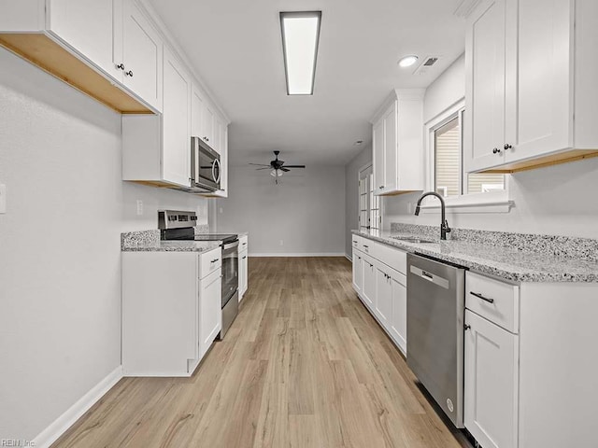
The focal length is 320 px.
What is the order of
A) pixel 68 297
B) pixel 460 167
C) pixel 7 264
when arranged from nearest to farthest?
pixel 7 264
pixel 68 297
pixel 460 167

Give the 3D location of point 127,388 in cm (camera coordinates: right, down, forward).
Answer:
(-109, 105, 201)

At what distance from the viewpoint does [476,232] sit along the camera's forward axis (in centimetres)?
245

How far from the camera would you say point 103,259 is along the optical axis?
6.43ft

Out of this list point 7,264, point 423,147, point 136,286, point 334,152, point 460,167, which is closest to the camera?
point 7,264

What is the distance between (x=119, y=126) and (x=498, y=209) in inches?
106

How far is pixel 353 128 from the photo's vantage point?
16.3ft

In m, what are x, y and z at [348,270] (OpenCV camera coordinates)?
(1.01, 0.95, 6.49)

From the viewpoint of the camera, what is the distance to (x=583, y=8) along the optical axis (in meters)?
1.30

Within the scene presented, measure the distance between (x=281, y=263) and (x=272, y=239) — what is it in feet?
4.60

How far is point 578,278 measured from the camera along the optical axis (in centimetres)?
115

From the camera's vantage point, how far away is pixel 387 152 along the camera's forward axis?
153 inches

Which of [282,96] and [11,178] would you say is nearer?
[11,178]

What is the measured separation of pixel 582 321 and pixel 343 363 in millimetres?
1538

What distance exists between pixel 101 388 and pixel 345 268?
5.28 metres

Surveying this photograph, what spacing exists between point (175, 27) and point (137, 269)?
176 centimetres

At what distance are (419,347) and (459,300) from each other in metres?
0.60

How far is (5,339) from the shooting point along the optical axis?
4.25 ft

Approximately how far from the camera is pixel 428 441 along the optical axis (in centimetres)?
153

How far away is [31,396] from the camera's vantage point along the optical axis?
1.41 meters

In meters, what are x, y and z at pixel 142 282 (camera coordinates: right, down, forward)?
(-1.08, 0.40, 2.17)

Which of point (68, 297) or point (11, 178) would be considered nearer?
point (11, 178)

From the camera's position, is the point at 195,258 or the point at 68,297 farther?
the point at 195,258
